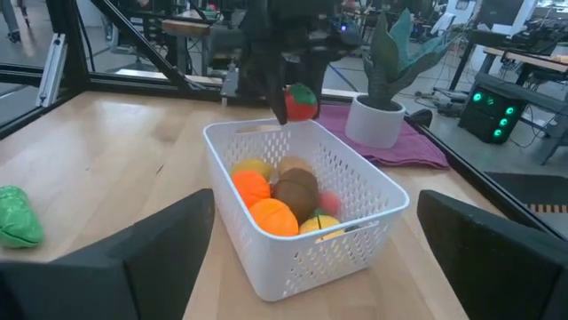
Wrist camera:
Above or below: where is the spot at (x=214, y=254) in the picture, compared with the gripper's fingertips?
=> below
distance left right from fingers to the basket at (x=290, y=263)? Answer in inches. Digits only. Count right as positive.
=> -0.2
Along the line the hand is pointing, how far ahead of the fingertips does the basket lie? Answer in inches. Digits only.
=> 3.3
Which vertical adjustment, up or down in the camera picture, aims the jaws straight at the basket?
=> down
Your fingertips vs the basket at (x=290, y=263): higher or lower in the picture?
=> higher
